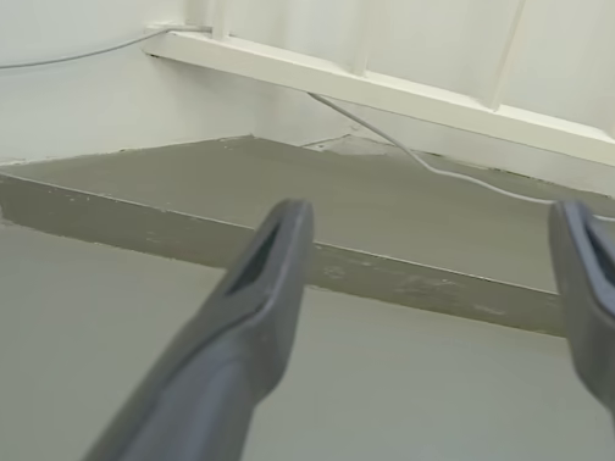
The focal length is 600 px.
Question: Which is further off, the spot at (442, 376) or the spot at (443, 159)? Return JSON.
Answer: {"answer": "spot at (443, 159)"}

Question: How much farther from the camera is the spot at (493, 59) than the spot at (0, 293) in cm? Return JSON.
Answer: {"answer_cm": 14.7}

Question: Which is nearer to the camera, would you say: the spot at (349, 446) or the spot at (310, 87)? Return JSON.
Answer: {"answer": "spot at (349, 446)"}

